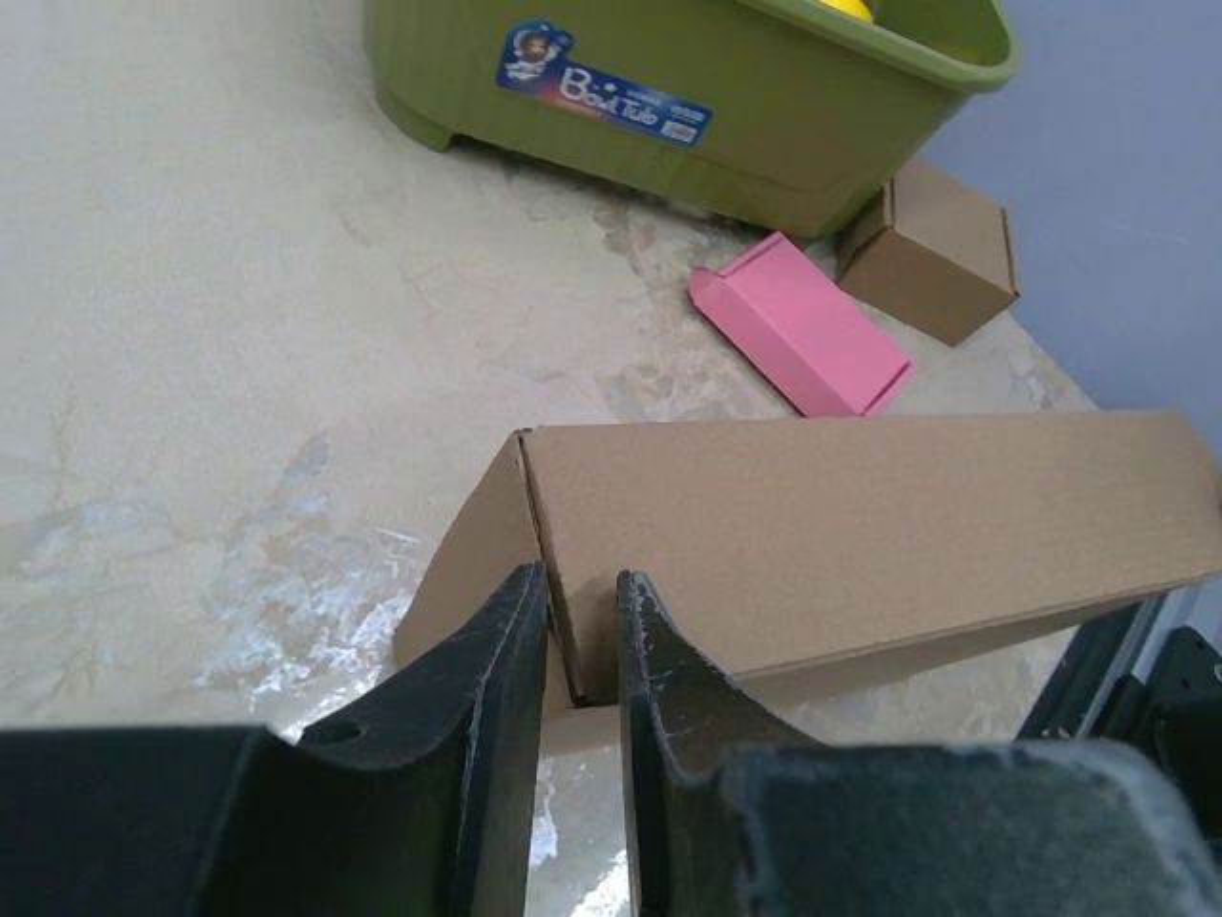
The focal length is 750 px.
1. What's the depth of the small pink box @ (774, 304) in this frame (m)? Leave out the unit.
0.46
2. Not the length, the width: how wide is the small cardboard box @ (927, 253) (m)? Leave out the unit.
0.12
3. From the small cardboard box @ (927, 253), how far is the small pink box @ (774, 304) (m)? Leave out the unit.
0.13
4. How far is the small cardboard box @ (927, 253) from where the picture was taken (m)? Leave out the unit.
0.50
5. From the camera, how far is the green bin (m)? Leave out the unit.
0.42
